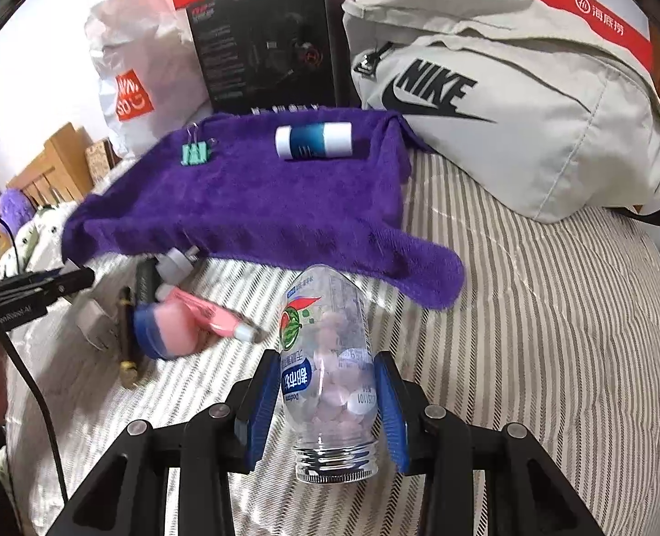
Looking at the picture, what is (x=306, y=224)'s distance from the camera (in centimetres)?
15.9

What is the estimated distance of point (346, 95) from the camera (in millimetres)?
350

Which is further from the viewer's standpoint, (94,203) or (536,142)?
(94,203)

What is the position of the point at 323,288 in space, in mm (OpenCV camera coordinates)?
(-3, 9, 117)

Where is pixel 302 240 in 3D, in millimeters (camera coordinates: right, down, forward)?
(-16, -16, 164)

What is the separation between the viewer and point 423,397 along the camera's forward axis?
82 millimetres

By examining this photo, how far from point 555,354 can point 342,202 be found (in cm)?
19.2

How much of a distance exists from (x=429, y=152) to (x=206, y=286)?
10.17 inches

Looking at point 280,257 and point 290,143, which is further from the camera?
point 290,143

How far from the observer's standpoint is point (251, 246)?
0.590ft

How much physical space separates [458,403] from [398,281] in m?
0.080

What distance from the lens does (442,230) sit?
201 mm

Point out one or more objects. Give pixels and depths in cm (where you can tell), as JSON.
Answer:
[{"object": "clear bottle", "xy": [331, 373]}, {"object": "green clip", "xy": [195, 153], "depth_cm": 30.5}]

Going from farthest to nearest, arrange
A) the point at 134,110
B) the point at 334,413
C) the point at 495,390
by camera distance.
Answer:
the point at 134,110 > the point at 495,390 > the point at 334,413

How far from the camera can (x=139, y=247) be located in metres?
0.212

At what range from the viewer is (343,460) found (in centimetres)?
8.3

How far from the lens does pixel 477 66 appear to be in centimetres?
16.9

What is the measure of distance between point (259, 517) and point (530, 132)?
0.294m
